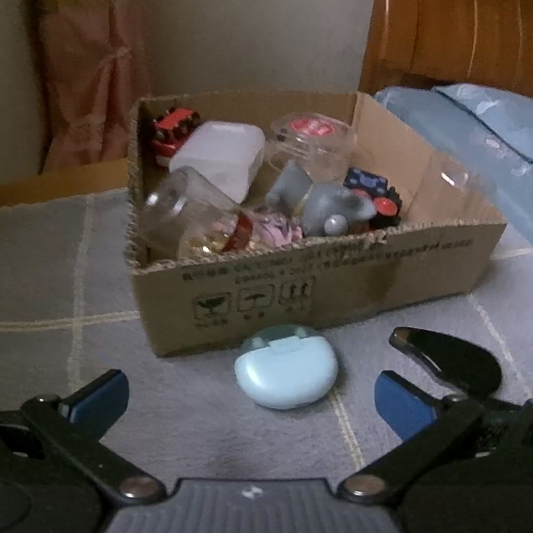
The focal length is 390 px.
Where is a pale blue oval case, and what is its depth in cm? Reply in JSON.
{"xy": [286, 373], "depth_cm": 20.4}
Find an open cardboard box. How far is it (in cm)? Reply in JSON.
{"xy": [308, 277], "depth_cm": 20.7}
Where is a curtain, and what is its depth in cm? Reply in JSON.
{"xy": [92, 50], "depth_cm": 64.5}
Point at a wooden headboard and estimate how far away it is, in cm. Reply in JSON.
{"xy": [488, 25], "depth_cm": 89.2}
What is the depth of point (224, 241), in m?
0.190
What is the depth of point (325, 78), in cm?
113.5
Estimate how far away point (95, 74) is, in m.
0.687
